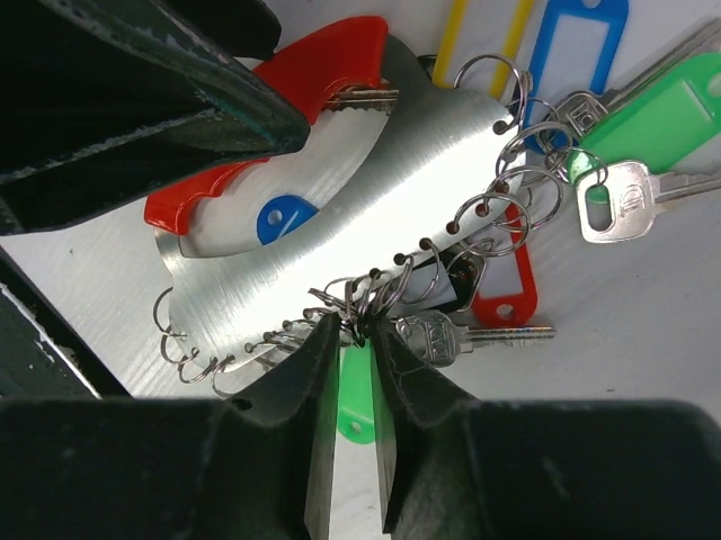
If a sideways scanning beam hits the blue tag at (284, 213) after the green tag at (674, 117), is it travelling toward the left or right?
left
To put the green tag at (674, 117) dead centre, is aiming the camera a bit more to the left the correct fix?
no
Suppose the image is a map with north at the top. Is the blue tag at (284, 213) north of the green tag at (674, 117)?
no
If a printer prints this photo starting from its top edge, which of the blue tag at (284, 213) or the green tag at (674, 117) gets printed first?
the green tag
